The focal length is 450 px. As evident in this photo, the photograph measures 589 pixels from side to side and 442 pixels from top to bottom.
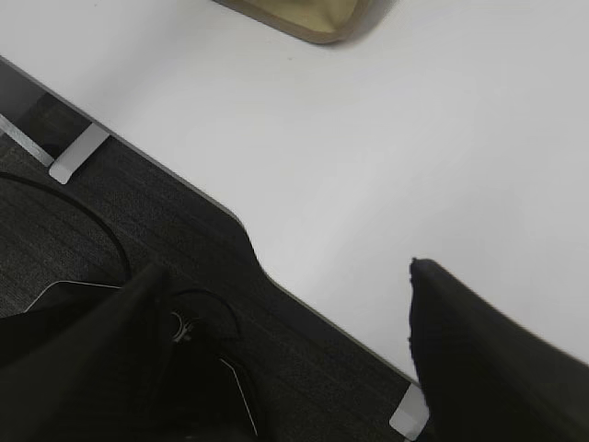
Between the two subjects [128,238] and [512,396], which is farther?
[128,238]

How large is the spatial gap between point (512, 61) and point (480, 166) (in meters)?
0.103

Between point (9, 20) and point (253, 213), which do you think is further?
point (9, 20)

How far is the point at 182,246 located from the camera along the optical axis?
39.62 inches

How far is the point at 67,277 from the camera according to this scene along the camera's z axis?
0.995 metres

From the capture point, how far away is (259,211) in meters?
0.331

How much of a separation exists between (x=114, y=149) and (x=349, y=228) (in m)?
0.924

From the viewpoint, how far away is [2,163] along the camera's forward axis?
1.097 metres

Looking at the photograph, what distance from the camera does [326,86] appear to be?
1.215 ft

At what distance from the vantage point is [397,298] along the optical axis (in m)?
0.305

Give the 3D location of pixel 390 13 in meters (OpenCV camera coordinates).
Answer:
(0.082, -0.166, 0.397)

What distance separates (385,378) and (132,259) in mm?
590

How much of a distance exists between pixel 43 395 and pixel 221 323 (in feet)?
3.019

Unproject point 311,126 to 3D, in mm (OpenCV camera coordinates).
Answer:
(12, -61, 357)

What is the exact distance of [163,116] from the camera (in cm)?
36.4

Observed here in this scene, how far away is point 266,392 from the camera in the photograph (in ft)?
2.970

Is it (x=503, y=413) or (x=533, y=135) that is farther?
(x=533, y=135)

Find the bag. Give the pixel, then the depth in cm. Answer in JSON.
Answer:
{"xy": [308, 19], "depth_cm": 37.6}
